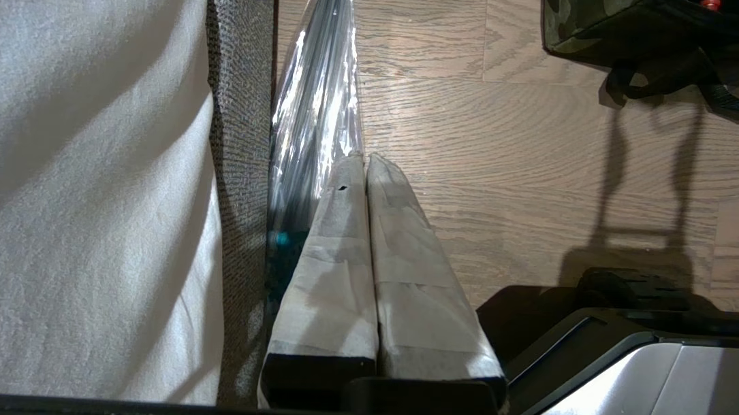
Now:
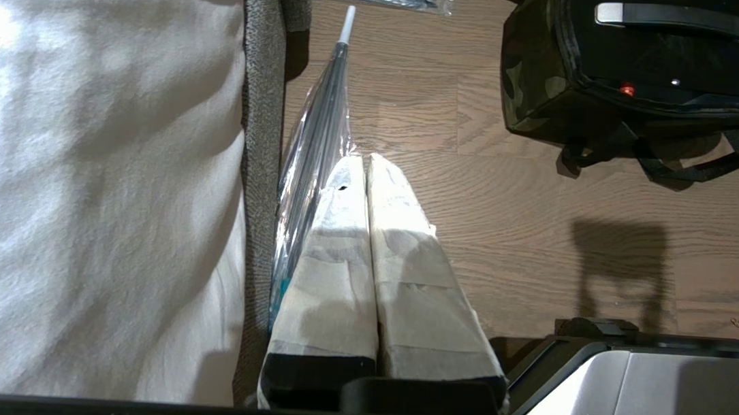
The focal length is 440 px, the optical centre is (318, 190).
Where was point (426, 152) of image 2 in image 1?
[445, 79]
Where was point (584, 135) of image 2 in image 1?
[637, 57]
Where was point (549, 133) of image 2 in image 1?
[596, 55]
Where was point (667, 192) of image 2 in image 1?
[727, 124]
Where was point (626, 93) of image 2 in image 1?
[710, 9]
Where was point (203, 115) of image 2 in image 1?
[129, 113]
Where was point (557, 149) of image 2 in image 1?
[602, 74]
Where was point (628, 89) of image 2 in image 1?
[712, 2]
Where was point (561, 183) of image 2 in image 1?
[602, 115]
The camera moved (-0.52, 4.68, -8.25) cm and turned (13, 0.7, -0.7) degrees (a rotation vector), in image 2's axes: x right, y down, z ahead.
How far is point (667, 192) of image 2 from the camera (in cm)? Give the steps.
Same point in image 1: (727, 124)
Lens distortion: too large to triangulate
Depth by eye ~ 64.6 cm
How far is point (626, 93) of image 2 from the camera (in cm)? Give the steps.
Same point in image 1: (710, 9)
Lens distortion: too large to triangulate
Depth by eye ~ 51.4 cm
